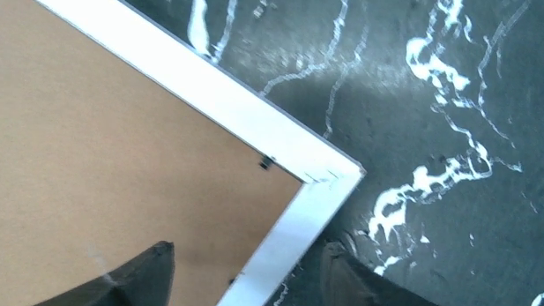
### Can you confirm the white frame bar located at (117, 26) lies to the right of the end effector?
No.

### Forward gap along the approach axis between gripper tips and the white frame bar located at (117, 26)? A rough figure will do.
3 inches.

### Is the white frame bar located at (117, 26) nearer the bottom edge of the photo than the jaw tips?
No.

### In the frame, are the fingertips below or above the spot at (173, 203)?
Below.

